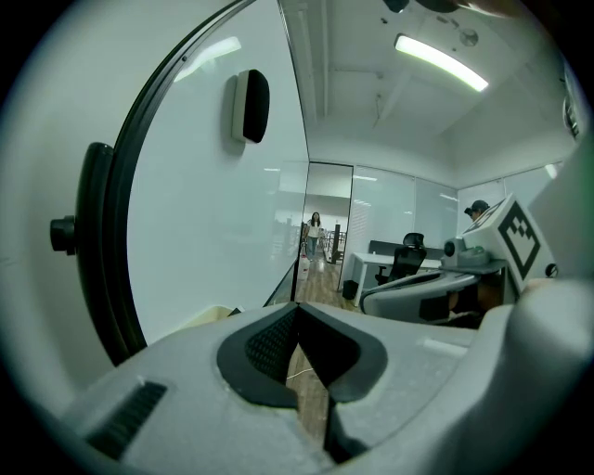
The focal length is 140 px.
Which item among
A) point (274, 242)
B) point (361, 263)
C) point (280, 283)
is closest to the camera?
point (274, 242)

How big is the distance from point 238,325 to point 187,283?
119 mm

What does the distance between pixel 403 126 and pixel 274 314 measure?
3732 millimetres

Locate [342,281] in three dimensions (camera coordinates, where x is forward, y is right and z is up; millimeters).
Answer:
(2455, 808, -859)

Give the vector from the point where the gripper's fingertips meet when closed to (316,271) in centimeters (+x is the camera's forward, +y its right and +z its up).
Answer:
(319.6, 44.3, -82.2)

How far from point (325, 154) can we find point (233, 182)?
2.64 m

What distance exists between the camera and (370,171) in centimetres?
226.6

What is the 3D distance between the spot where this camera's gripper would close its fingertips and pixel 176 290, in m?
0.14

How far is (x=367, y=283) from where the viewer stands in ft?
7.38

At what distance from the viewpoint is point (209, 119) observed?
12.2cm

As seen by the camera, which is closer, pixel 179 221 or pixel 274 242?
pixel 179 221

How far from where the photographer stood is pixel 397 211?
2.25m

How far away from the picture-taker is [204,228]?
0.525 ft

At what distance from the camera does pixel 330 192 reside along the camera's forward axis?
264.6 cm

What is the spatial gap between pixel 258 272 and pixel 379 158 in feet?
9.53

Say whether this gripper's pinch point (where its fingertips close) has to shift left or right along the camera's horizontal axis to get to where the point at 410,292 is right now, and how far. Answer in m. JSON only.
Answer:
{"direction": "right", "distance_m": 0.086}

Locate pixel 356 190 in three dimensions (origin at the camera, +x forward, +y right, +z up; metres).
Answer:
(2.329, 1.044, 0.798)

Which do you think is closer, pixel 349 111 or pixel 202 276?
pixel 202 276

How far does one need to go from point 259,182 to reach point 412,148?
338.7 centimetres

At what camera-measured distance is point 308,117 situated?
7.403 feet

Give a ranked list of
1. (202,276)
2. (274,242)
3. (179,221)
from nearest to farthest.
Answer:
(179,221) < (202,276) < (274,242)

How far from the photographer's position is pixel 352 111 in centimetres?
208.9

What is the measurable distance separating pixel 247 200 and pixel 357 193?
8.086ft

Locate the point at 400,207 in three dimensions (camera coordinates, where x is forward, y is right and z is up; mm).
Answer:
(2235, 1891, 518)

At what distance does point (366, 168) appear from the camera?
7.460ft

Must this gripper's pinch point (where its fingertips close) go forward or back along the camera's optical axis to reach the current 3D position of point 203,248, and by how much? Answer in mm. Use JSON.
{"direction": "forward", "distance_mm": 52}

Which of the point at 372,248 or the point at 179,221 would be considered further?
the point at 372,248
